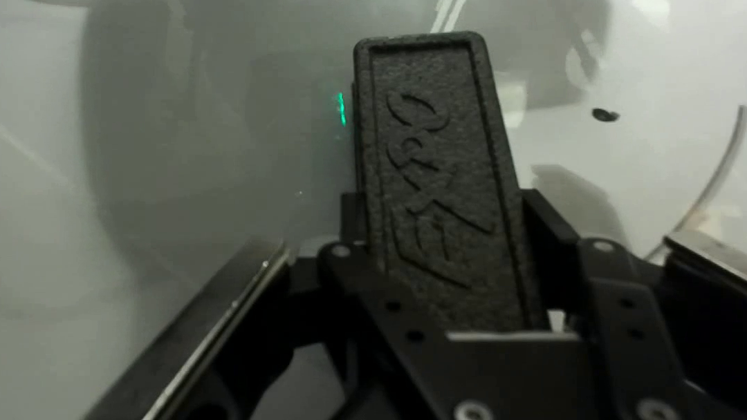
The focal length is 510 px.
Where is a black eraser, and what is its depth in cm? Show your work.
Location: (434, 151)
Endpoints: (364, 204), (514, 171)
Size in the image = √((514 − 364)² + (204 − 171)²) = 154 px
Real size ≈ 4.9 cm
Depth = focal length × real size / size in the image = 510 × 4.9 / 154 = 16.2 cm
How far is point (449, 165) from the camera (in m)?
0.165
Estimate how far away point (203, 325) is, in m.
0.094
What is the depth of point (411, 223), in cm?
15.4
